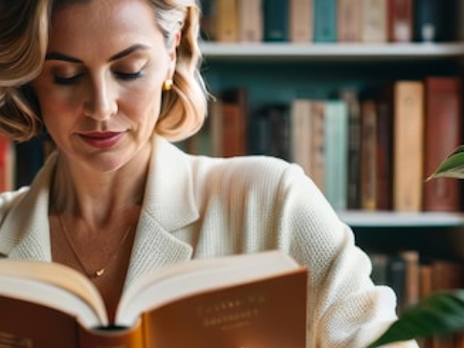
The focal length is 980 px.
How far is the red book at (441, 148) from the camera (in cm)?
231.1
